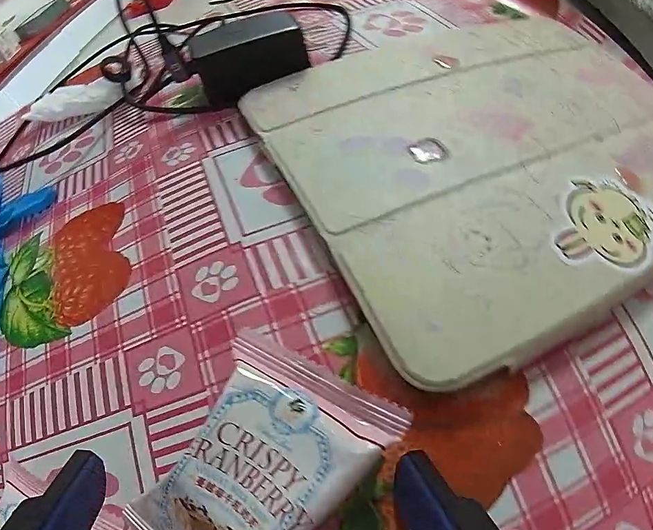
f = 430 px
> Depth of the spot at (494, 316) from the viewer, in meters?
0.129 m
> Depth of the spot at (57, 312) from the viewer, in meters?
0.169 m
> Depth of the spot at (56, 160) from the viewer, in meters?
0.248 m
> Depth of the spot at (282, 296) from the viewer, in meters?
0.157 m
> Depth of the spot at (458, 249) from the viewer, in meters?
0.146 m
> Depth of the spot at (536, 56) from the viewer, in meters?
0.219 m
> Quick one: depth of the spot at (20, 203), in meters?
0.217 m
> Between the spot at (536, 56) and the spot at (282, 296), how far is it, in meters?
0.217 m
